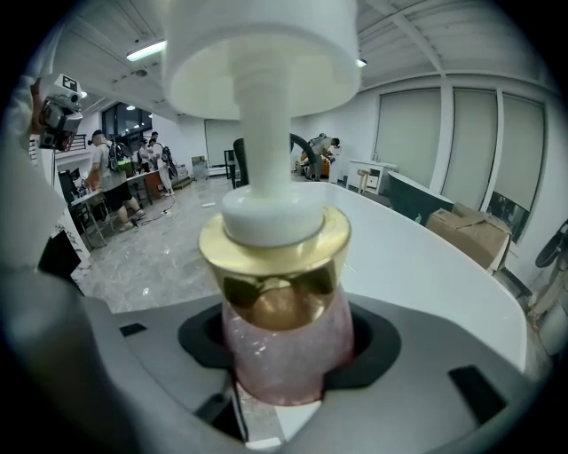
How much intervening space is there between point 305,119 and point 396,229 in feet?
20.882

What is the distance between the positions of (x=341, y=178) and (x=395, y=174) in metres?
1.874

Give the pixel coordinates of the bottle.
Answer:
[282,350]

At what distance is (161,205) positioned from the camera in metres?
2.336

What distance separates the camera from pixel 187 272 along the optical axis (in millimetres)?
936

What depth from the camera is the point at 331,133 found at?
3.759 meters

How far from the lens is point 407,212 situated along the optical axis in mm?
1712

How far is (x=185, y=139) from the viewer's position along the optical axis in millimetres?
4091

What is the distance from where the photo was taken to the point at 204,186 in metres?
3.562

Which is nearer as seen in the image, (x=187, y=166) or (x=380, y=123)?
(x=380, y=123)

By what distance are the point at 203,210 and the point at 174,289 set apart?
154.8 centimetres

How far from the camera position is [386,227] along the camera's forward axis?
48.0 cm

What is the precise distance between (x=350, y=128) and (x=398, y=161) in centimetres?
173.6

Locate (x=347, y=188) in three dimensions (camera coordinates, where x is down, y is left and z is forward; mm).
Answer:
(-1004, -1627, 3314)

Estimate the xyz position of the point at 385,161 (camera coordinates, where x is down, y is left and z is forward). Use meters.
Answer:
(-1.491, -2.300, 2.511)

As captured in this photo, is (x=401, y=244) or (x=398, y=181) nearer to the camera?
(x=401, y=244)

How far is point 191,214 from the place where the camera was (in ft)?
6.254

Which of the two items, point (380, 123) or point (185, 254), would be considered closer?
point (185, 254)
